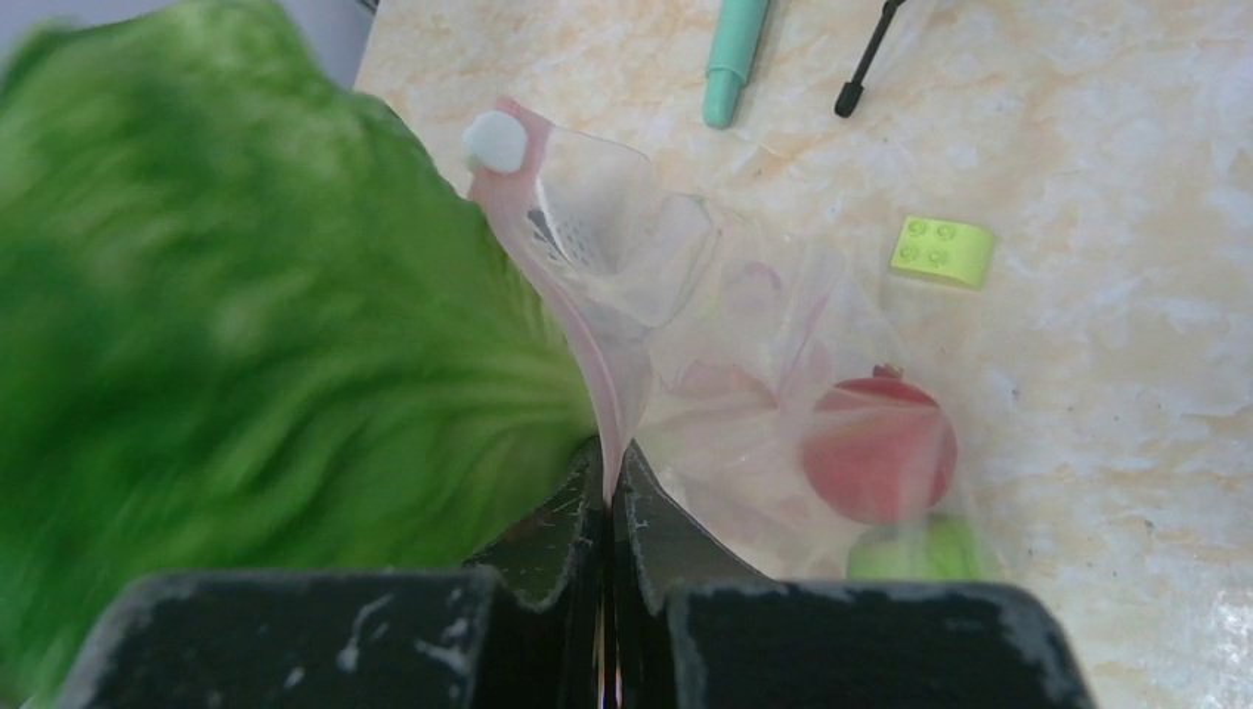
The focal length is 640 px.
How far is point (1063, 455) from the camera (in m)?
0.329
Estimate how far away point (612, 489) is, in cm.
11.0
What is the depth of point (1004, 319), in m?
0.357
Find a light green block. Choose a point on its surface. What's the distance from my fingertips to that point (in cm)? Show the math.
Where the fingertips would meet: at (609, 447), depth ≈ 14.9 cm
Light green block: at (941, 254), depth ≈ 36.2 cm
Forward = object depth - fingertip depth = 36.2 - 14.9 = 21.3 cm
Right of the fingertips ≈ 18.3 cm
Down from the fingertips ≈ -8.0 cm
Total distance = sqrt(forward^2 + right^2 + down^2) = sqrt(21.3^2 + 18.3^2 + (-8.0)^2) = 29.2 cm
